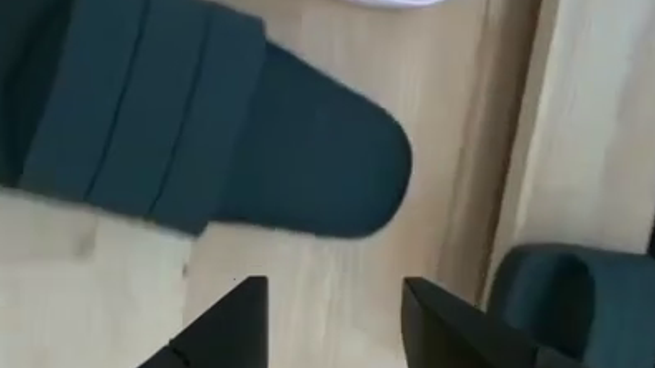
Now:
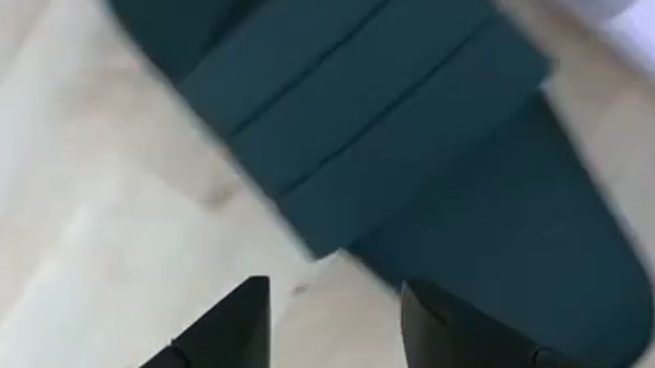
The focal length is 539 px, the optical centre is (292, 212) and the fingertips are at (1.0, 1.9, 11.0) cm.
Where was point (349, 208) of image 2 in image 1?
[202, 190]
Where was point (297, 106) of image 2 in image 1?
[124, 144]
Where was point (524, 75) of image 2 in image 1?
[254, 35]
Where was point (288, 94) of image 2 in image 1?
[112, 140]
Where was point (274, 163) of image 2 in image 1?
[133, 193]
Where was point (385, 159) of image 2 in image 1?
[206, 144]
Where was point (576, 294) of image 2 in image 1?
[359, 156]
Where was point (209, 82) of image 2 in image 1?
[46, 164]
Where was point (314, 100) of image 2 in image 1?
[133, 133]
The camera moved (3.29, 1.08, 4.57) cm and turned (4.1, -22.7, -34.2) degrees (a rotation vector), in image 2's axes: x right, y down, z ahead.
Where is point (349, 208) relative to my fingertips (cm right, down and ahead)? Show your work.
In image 1: (202, 190)
Lens distortion: small
Without the rotation = (202, 190) rotated by (-4.1, 22.7, 34.2) degrees = (423, 243)
Disparity in x = 423 − 349 = 74 px
Pixels from centre = 423 − 292 = 131 px
Depth = (focal length × move right − pixels from centre × move ahead) / disparity = (539 × 3.29 − 131 × 4.57) / 74 = (1773.31 − 598.67) / 74 = 1174.64 / 74 = 15.9 cm
Right of the camera = (x − centre x) × depth / focal length = (349 − 292) × 15.9 / 539 = 1.7 cm
Down from the camera = (y − centre y) × depth / focal length = (208 − 212) × 15.9 / 539 = -0.1 cm
Offset = (right, down, depth) − fingertips = (1.7, -0.1, 15.9) − (1.0, 1.9, 11.0) = (0.7, -2.0, 4.9) cm
Between the fingers? no
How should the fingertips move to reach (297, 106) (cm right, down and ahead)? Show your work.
In image 1: (124, 144)
Lens distortion: small
Without the rotation = (124, 144) rotated by (-4.1, 22.7, 34.2) degrees = (385, 164)
Disparity in x = 385 − 297 = 88 px
Pixels from centre = 385 − 292 = 93 px
Depth = (focal length × move right − pixels from centre × move ahead) / disparity = (539 × 3.29 − 93 × 4.57) / 88 = (1773.31 − 425.01) / 88 = 1348.3 / 88 = 15.3 cm
Right of the camera = (x − centre x) × depth / focal length = (297 − 292) × 15.3 / 539 = 0.1 cm
Down from the camera = (y − centre y) × depth / focal length = (106 − 212) × 15.3 / 539 = -3.0 cm
Offset = (right, down, depth) − fingertips = (0.1, -3.0, 15.3) − (1.0, 1.9, 11.0) = (-0.9, -4.9, 4.3) cm
Between the fingers? no
